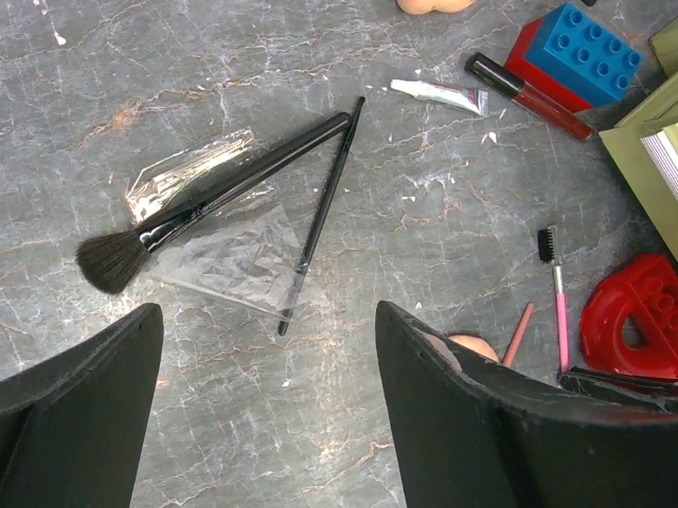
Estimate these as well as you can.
From the hand's current position, the large black brush near (111, 254) is to the left.
The lateral move that lines the hand up with the dark lip gloss near (488, 71) is 14.5 centimetres right.
